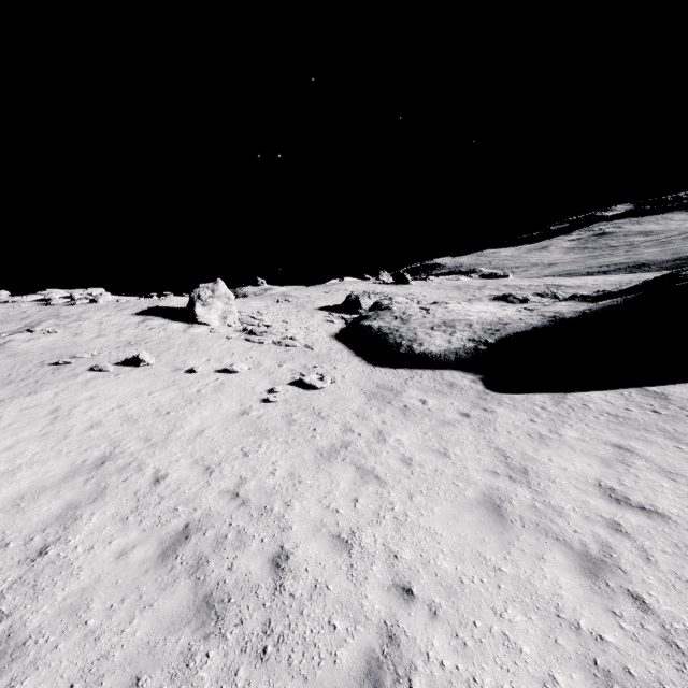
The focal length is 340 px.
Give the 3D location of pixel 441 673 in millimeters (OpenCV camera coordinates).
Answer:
(1085, 3676, 3838)

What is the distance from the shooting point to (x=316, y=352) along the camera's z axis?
810 inches

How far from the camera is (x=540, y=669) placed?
3.87m

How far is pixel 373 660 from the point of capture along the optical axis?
3984 mm

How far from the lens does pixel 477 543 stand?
19.1 ft

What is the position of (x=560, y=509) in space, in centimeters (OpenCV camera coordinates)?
(422, 321, 670)

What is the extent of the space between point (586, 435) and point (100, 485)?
12.8 meters

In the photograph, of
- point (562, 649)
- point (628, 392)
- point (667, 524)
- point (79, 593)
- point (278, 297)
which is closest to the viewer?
point (562, 649)

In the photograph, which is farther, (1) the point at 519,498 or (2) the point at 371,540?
(1) the point at 519,498

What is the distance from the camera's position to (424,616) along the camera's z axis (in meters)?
4.52

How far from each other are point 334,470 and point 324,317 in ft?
74.7

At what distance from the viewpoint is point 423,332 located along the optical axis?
821 inches

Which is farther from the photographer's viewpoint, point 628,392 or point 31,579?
point 628,392

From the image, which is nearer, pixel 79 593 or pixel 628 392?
pixel 79 593

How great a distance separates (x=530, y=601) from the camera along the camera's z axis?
15.4ft

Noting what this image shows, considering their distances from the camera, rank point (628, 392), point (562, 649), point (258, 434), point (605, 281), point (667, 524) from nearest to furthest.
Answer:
point (562, 649), point (667, 524), point (258, 434), point (628, 392), point (605, 281)

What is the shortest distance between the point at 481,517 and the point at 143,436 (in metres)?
9.23

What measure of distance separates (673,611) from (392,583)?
3.63 meters

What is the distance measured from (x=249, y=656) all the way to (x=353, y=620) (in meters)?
1.30

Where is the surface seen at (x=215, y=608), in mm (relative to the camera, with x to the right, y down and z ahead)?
(-1772, 3656, 4746)

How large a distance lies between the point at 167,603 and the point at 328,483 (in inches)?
143

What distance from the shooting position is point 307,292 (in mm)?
48312

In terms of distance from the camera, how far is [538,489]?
736 cm
